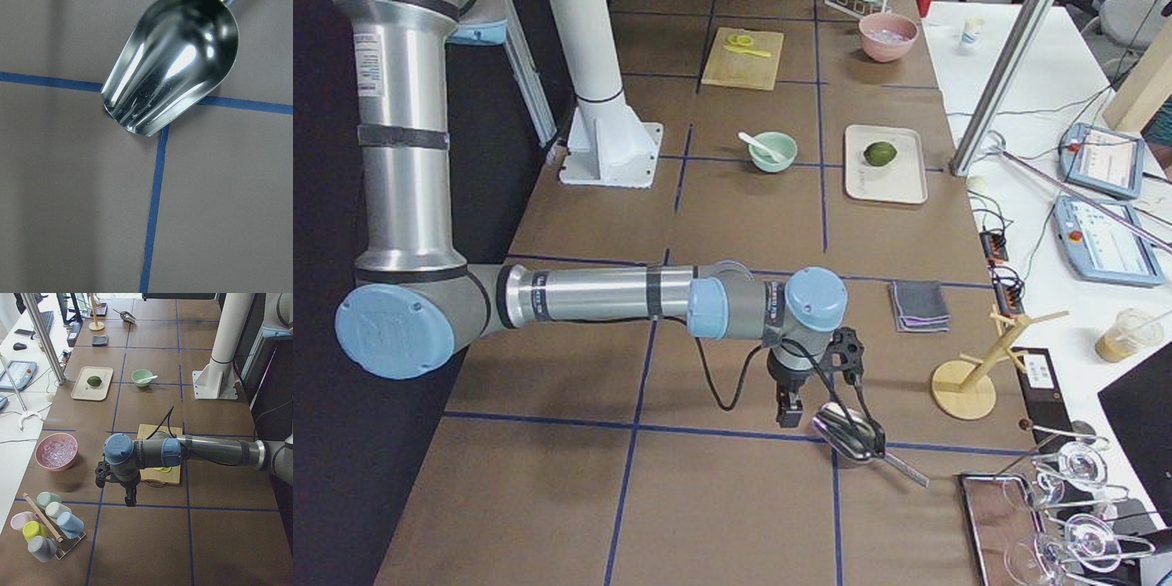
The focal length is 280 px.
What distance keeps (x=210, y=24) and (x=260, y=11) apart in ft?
0.236

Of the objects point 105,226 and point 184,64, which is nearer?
point 184,64

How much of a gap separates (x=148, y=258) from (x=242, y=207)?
0.396 ft

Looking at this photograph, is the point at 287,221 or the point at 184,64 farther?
the point at 287,221

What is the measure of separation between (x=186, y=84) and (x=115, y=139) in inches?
3.73

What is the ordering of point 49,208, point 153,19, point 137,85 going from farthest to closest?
1. point 49,208
2. point 137,85
3. point 153,19

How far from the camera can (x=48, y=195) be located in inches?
12.30

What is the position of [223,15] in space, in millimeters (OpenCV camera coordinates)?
(69, -117, 256)

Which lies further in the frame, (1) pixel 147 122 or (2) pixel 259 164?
(2) pixel 259 164

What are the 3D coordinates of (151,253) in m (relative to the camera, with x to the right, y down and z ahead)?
(0.005, 0.122, 0.324)

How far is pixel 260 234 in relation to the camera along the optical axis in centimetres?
32.7

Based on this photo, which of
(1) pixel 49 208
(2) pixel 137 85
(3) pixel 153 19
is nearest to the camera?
(3) pixel 153 19

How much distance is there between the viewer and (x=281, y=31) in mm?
305

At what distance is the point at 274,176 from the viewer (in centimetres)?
32.1

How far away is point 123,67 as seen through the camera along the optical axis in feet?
0.925

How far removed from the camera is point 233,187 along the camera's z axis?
1.049ft

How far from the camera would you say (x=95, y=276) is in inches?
12.74

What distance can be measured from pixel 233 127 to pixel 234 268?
0.162 meters

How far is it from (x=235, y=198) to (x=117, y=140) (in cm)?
14.6

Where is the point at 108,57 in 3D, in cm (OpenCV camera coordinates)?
(-4.0, -9.5, 30.0)

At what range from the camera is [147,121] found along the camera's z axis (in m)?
0.296

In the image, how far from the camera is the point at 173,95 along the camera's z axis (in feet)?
0.947

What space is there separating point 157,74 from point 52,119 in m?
0.124
